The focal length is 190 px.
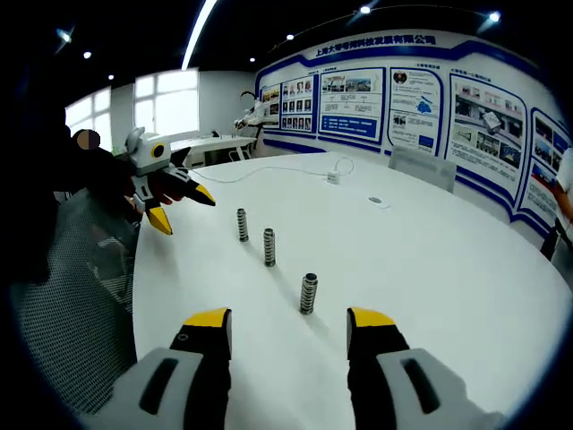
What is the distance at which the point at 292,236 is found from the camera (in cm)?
33.9

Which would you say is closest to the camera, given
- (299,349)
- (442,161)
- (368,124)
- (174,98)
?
(299,349)

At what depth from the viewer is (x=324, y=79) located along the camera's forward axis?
7.520ft

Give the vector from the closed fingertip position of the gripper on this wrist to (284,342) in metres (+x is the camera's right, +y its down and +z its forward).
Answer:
(-0.010, 0.064, 0.042)

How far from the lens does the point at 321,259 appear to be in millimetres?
287

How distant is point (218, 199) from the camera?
479mm

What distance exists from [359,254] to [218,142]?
218.2cm

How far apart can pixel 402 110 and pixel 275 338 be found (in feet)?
7.649

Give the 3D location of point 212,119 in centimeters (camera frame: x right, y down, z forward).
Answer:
(-185.8, -243.4, 379.6)

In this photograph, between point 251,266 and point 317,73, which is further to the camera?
point 317,73

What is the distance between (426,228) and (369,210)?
0.526 ft

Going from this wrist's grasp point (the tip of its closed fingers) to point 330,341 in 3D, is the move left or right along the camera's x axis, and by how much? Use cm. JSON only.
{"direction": "right", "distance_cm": 3.9}

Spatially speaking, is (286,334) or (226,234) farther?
(226,234)

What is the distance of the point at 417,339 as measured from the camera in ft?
0.502

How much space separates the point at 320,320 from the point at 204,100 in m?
4.856

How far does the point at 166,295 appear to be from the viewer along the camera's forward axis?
20.2cm

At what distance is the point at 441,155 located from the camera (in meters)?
1.398

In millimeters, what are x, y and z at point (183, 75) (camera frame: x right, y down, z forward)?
(-2460, -3341, 2841)

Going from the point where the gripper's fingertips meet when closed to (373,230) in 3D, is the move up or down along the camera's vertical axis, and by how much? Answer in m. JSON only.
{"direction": "up", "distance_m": 0.042}

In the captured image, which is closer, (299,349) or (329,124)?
(299,349)

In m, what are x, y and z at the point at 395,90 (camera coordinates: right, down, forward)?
(1.198, -1.484, 1.526)

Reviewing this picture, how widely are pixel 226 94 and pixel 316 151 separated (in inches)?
111.80

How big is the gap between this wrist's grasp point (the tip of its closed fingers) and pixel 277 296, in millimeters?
105

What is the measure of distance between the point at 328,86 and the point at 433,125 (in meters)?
1.691

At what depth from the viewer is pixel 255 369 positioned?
0.138 metres

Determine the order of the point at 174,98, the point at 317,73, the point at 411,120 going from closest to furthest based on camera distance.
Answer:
the point at 411,120 → the point at 317,73 → the point at 174,98

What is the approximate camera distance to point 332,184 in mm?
609
